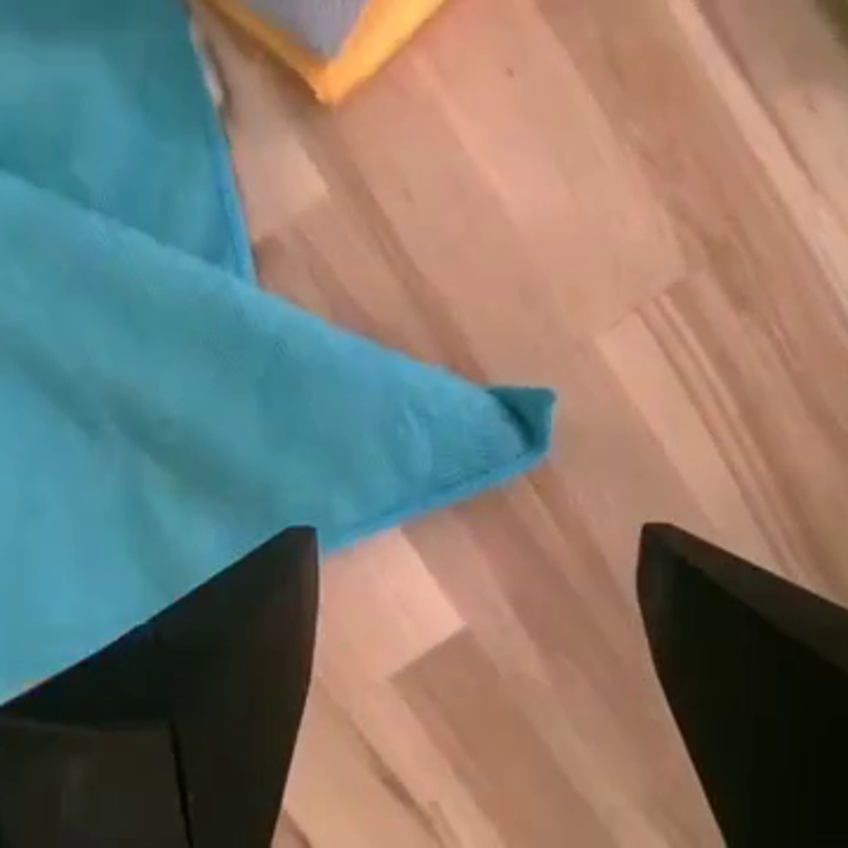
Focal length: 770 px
In gripper coordinates, how is the yellow towel at (371, 50) offset from the fingertips (inches)?
0.9 left, then 3.2 up, then 6.1 forward
With respect to the gripper, is the teal towel at (1, 413) located on the left or on the right?
left
if the hand moves 3.6 in straight ahead, does it still fall short of the teal towel at (1, 413)
Yes
